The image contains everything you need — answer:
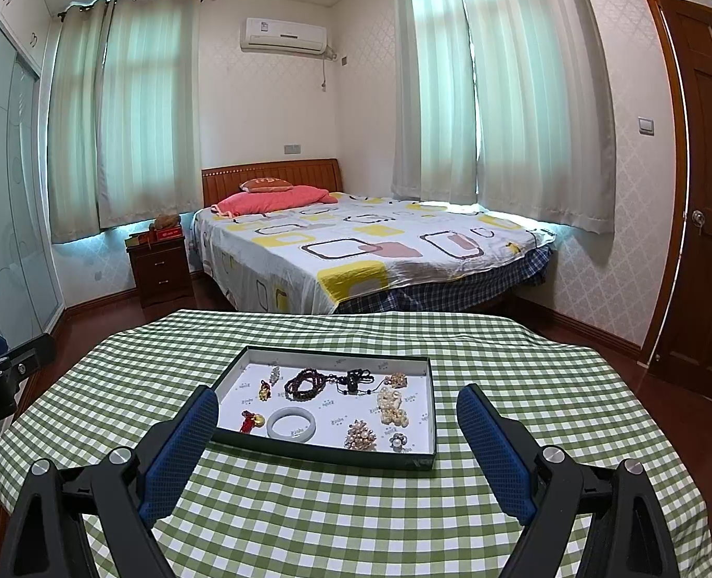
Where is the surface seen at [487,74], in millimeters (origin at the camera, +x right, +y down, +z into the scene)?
(816, -1313, 1516)

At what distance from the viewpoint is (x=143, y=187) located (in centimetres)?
205.4

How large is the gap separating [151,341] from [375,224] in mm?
1129

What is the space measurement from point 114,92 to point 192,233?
4.708 feet

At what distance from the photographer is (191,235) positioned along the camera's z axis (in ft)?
7.814

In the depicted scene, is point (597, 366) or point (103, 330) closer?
point (597, 366)

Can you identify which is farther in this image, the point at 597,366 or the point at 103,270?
the point at 103,270

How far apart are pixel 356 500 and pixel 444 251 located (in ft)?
3.322

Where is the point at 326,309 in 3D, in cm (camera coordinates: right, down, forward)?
(-7.6, 5.2, 81.9)

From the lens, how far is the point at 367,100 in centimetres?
254.2

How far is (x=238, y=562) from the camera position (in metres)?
0.217

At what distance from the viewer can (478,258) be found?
1213mm

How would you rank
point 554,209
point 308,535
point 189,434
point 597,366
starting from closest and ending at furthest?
point 189,434 < point 308,535 < point 597,366 < point 554,209

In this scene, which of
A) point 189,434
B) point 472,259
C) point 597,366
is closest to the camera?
point 189,434

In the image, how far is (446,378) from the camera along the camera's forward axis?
516 millimetres

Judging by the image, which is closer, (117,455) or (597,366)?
(117,455)

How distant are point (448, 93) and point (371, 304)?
5.625 ft

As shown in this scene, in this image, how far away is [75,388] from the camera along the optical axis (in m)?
0.443

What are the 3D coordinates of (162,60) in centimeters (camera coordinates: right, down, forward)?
(-155.2, -192.8, 176.6)

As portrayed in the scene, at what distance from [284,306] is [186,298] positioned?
1576 millimetres

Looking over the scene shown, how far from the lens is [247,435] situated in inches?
14.05

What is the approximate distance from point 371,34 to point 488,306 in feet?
8.494

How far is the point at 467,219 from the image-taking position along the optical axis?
169.2 centimetres
